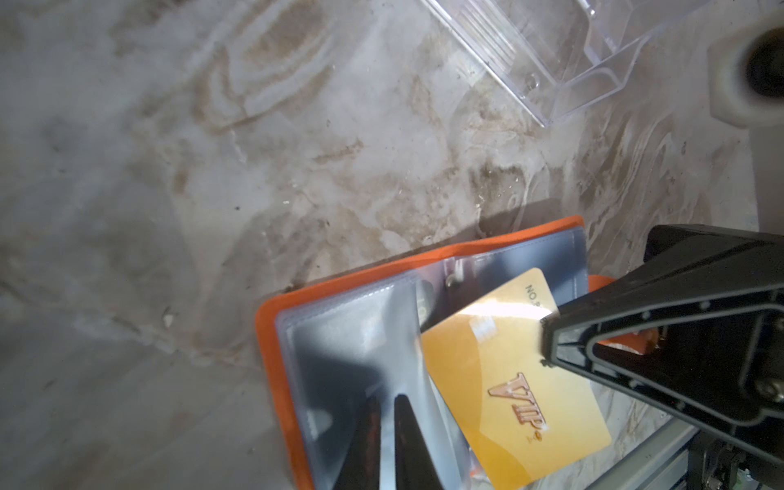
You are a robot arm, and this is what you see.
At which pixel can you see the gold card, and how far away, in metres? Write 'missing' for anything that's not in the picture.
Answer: (509, 381), 0.108 meters
